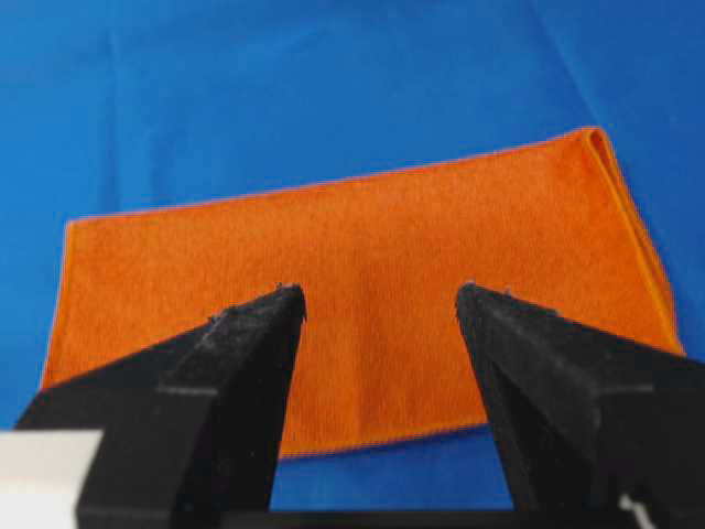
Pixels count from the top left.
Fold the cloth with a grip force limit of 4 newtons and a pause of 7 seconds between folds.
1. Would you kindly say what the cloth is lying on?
A larger fabric-like surface
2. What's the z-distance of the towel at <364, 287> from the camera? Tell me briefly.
Depth: 34.6cm.
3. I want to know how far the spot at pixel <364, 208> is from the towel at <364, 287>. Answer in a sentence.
I get 4.9cm.
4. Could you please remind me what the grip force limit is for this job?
The grip force limit is 4 newtons.
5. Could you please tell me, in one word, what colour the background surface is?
Blue
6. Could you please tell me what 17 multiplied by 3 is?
It is 51
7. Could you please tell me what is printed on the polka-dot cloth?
The cloth in view is plain, with no polka dots or print on it.
